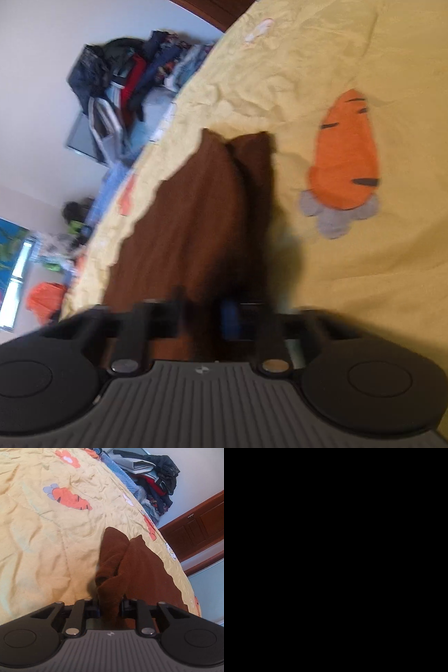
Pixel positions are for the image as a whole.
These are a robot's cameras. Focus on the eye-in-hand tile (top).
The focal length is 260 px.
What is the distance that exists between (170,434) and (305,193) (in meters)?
0.129

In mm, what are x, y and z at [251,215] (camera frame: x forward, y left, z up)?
(163, -18, 5)

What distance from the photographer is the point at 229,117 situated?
0.256m

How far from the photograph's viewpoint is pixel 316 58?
0.544 ft

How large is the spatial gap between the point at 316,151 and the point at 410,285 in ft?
0.303

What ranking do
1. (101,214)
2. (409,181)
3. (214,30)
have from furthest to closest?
(214,30)
(101,214)
(409,181)

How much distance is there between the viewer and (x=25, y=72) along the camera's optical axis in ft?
5.039

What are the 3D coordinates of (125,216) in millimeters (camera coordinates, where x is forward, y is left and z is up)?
(479, 192, 15)

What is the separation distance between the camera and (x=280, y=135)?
0.174 meters

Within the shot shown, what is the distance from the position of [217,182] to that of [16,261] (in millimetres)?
2755

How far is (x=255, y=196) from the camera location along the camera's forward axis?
16.6 cm

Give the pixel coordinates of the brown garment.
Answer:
[191,220]

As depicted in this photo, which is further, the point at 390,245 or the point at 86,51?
the point at 86,51

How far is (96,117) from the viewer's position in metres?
1.564

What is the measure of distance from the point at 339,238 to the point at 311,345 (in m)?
0.059

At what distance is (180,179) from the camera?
267 millimetres

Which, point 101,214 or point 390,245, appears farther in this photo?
point 101,214

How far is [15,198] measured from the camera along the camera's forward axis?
91.32 inches
